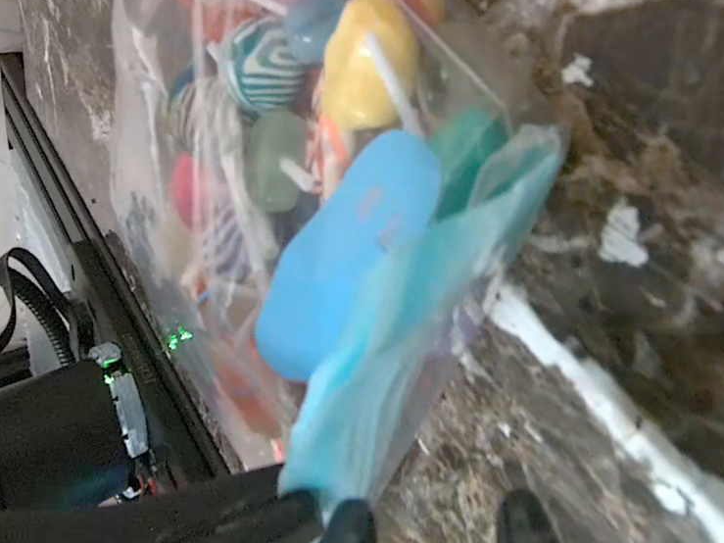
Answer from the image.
Input: How far from the camera would you say the spot at (241, 55) is?
Output: 145 mm
Input: Compared with the spot at (214, 218), is the spot at (466, 357) closer to the camera?
Output: yep
Input: What distance is the spot at (101, 292) from the camera at?
Output: 360 mm
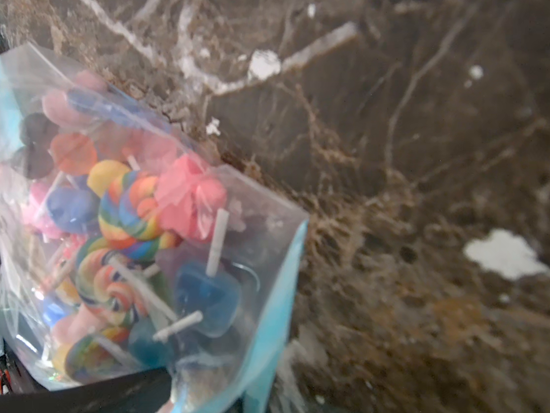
Input: How far from the camera would you say the spot at (383, 9) is?
Output: 68 mm
Input: What distance is the spot at (214, 41) from the camera at?
Output: 92 mm
